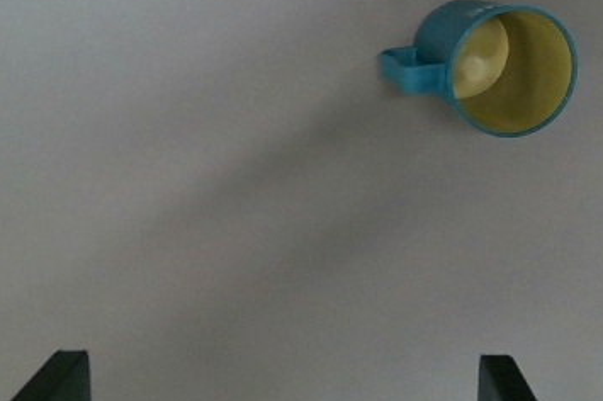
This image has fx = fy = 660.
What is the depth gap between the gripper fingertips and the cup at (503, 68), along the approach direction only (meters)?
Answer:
That'd be 0.315 meters.
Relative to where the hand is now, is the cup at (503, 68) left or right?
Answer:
I'd say right.
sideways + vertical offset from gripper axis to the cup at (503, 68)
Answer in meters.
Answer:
You'd move 0.136 meters right and 0.070 meters up.
